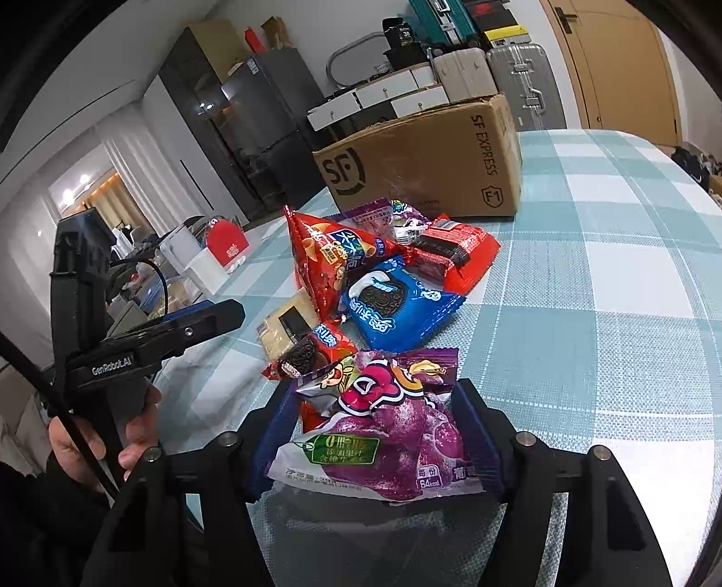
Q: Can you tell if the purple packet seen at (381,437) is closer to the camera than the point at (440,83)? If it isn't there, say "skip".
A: yes
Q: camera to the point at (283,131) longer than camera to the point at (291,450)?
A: yes
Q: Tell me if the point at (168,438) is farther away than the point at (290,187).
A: no
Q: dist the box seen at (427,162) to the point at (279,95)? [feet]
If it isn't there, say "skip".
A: My estimate is 6.9 ft.
